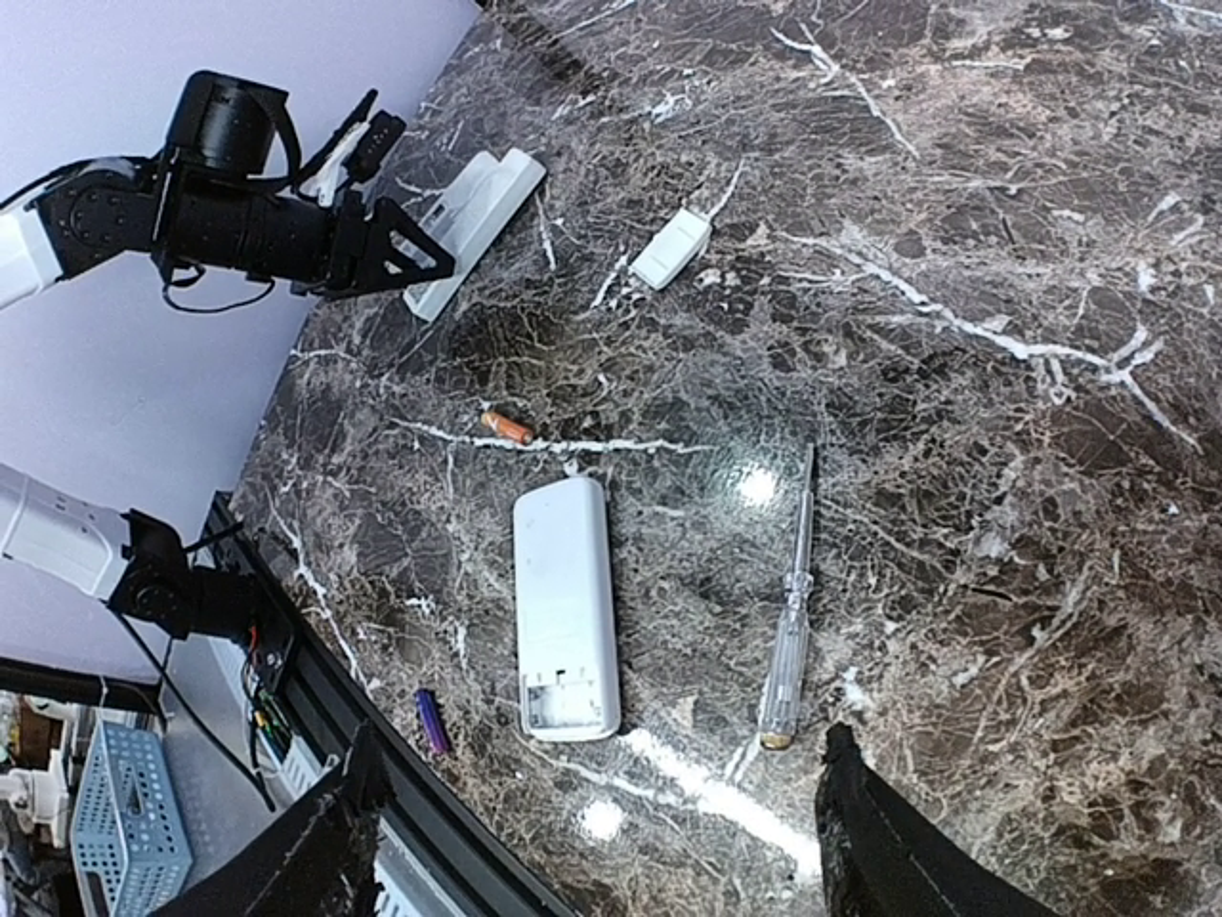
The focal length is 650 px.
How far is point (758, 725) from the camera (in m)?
0.258
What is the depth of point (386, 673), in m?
0.411
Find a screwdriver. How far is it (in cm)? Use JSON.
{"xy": [783, 688], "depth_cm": 24.7}
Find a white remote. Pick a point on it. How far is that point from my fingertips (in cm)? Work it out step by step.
Where the fingertips would meet: pixel (595, 791), depth ~ 9.4 cm
White remote: pixel (562, 549), depth ~ 32.8 cm
Ahead = object depth - fingertip depth = 32.8 - 9.4 = 23.4 cm
Right of the fingertips ~ -1.6 cm
Down from the fingertips ~ -0.7 cm
Distance = sqrt(ahead**2 + right**2 + down**2) = sqrt(23.4**2 + (-1.6)**2 + (-0.7)**2) = 23.5 cm
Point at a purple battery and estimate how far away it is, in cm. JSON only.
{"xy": [426, 702], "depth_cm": 37.2}
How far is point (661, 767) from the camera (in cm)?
27.8
